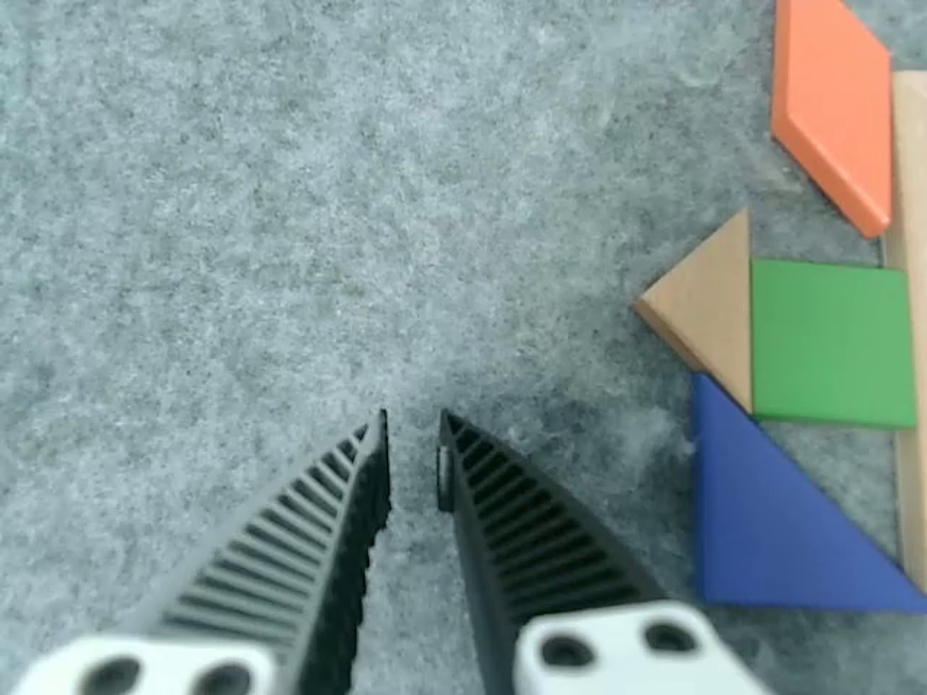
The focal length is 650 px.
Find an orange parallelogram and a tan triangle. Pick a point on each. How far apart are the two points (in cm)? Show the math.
Orange parallelogram: at (832, 102), depth ~ 15.6 cm
Tan triangle: at (711, 303), depth ~ 14.6 cm
Offset in the image plane ~ 5.8 cm
Depth offset = 15.6 - 14.6 = 1.0 cm
Total distance = sqrt(offset in the image plane**2 + depth offset**2) = sqrt(5.8**2 + 1.0**2) = 5.9 cm
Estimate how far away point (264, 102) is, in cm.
17.0
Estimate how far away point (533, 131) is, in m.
0.167
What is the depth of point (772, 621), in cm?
14.1
